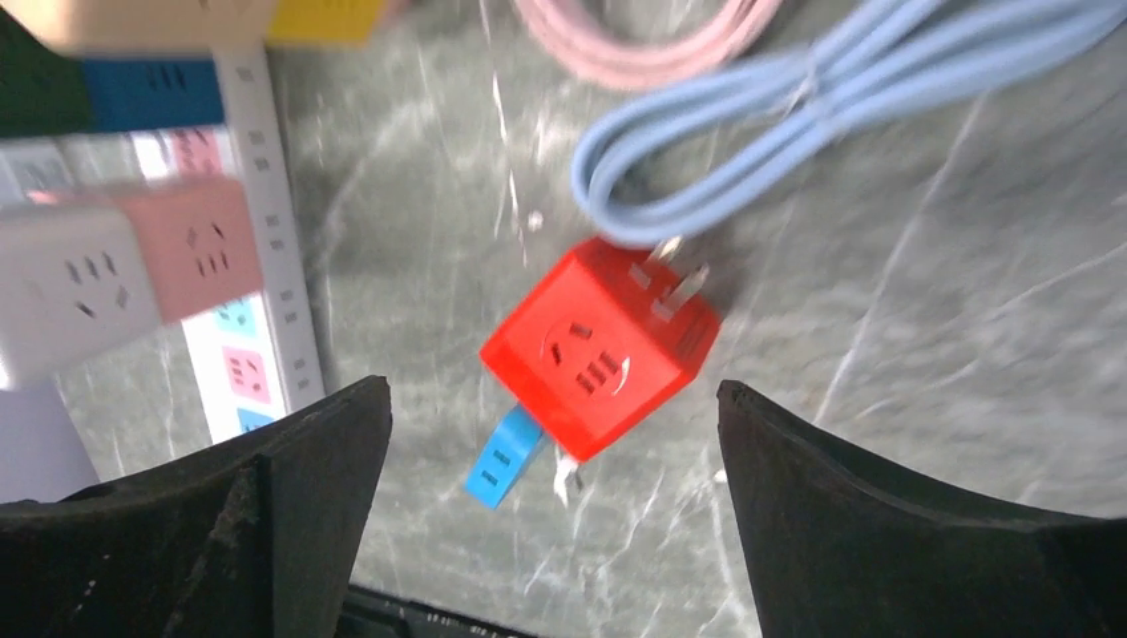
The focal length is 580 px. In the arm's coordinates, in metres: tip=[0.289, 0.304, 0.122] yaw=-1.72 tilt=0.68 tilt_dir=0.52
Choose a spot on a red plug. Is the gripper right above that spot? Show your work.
Red plug: pixel (600, 346)
Going straight down, the gripper lands at: (623, 327)
Gap right in the image ≈ -0.007 m
Gap up in the image ≈ -0.008 m
Image right, in the arm's axes = (cos(yaw), sin(yaw)) = (cos(-1.72), sin(-1.72)) = (-0.149, -0.989)
Image up, in the arm's axes = (-sin(yaw), cos(yaw)) = (0.989, -0.149)
Move = gap right × image right + gap up × image up = -0.007 × (-0.149, -0.989) + (-0.008) × (0.989, -0.149) = (-0.007, 0.008) m
Target = tip + move = (0.289, 0.304) + (-0.007, 0.008) = (0.282, 0.312) m
Distance to move = √((-0.007)² + 0.008²) = 0.011 m
Lined up (within 0.02 m)? 0.011 < 0.02, so yes
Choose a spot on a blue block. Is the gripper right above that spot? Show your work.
Blue block: pixel (514, 441)
Going straight down, the gripper lands at: (623, 327)
Gap right in the image ≈ -0.041 m
Gap up in the image ≈ -0.053 m
Image right, in the arm's axes = (cos(yaw), sin(yaw)) = (cos(-1.72), sin(-1.72)) = (-0.149, -0.989)
Image up, in the arm's axes = (-sin(yaw), cos(yaw)) = (0.989, -0.149)
Move = gap right × image right + gap up × image up = -0.041 × (-0.149, -0.989) + (-0.053) × (0.989, -0.149) = (-0.046, 0.048) m
Target = tip + move = (0.289, 0.304) + (-0.046, 0.048) = (0.243, 0.352) m
Distance to move = √((-0.046)² + 0.048²) = 0.066 m
Lined up (within 0.02 m)? 0.066 ≥ 0.02, so no
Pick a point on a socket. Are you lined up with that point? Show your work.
Socket: pixel (80, 309)
Going straight down, the gripper lands at: (623, 327)
Gap right in the image ≈ -0.190 m
Gap up in the image ≈ -0.002 m
Image right, in the arm's axes = (cos(yaw), sin(yaw)) = (cos(-1.72), sin(-1.72)) = (-0.149, -0.989)
Image up, in the arm's axes = (-sin(yaw), cos(yaw)) = (0.989, -0.149)
Move = gap right × image right + gap up × image up = -0.190 × (-0.149, -0.989) + (-0.002) × (0.989, -0.149) = (0.026, 0.188) m
Target = tip + move = (0.289, 0.304) + (0.026, 0.188) = (0.315, 0.492) m
Distance to move = √(0.026² + 0.188²) = 0.190 m
Lined up (within 0.02 m)? 0.190 ≥ 0.02, so no
